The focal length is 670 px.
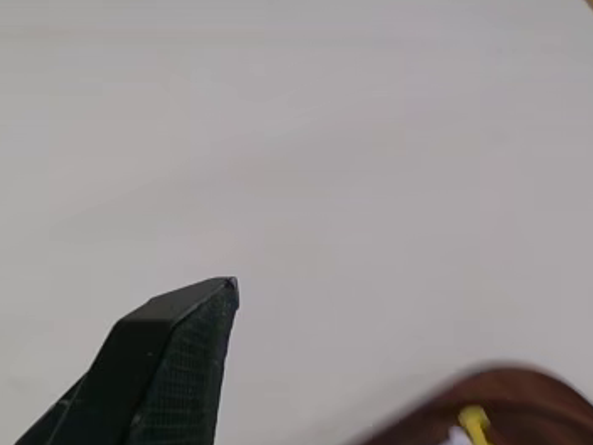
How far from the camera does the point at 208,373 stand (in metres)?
0.090

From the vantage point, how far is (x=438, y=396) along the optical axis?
0.181m

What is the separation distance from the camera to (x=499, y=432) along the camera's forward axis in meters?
0.176

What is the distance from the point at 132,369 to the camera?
0.238 feet

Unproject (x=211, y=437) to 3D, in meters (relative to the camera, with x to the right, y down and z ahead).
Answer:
(-0.011, 0.029, 0.091)

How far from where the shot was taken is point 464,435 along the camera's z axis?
174 mm

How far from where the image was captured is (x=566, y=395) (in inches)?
7.06

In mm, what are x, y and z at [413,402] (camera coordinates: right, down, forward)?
(35, 53, 195)

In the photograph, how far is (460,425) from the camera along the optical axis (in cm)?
17.6

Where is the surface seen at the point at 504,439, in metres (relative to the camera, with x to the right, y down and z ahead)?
(0.057, 0.059, 0.175)

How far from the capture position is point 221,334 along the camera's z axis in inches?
3.89

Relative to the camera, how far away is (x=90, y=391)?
7.0cm
